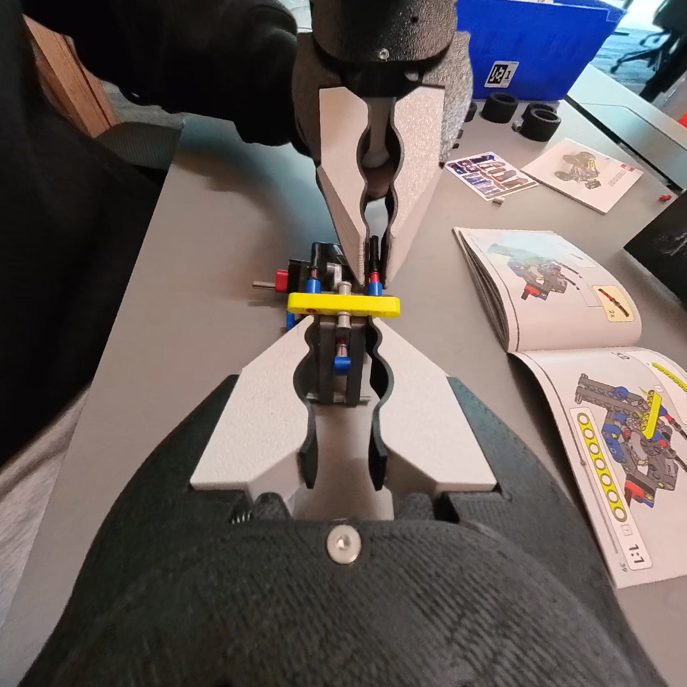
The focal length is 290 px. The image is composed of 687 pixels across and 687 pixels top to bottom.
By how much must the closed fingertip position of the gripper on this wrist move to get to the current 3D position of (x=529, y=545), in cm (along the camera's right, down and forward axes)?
(3.4, 5.2, -10.0)

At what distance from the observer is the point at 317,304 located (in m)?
0.139

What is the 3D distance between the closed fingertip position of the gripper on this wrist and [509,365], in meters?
0.129

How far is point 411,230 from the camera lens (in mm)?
146

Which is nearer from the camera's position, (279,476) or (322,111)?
(279,476)

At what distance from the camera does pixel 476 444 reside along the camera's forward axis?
7.2cm

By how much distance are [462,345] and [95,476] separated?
229 mm

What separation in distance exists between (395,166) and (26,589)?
0.260 m

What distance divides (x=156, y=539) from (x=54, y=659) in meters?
0.016

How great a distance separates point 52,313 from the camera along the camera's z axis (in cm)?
18.2

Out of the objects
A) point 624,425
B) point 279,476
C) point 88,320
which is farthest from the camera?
point 88,320

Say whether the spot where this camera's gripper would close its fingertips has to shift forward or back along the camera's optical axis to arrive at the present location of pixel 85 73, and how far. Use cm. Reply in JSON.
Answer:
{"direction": "forward", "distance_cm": 47.9}

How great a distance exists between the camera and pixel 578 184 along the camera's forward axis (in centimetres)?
33.9

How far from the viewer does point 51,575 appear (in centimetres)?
12.4

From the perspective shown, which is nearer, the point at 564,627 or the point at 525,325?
the point at 564,627

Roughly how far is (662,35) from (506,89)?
17.134 ft

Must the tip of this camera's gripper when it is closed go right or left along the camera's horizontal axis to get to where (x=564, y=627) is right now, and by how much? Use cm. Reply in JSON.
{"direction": "right", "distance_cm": 3.1}

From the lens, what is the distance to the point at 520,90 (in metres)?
0.456

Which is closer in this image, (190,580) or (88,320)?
(190,580)

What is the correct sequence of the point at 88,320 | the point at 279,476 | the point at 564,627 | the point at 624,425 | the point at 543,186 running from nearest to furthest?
the point at 564,627, the point at 279,476, the point at 624,425, the point at 88,320, the point at 543,186

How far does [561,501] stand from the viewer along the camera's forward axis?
0.060 metres

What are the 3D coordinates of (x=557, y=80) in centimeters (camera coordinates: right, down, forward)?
(33.5, -41.1, 45.1)

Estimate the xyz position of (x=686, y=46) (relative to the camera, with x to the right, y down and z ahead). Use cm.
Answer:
(181.7, -157.3, 152.7)

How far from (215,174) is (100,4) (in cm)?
13.0

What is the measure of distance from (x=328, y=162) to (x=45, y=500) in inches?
10.48

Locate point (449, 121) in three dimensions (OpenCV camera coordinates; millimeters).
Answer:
(53, -111, 144)

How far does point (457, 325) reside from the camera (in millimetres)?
217
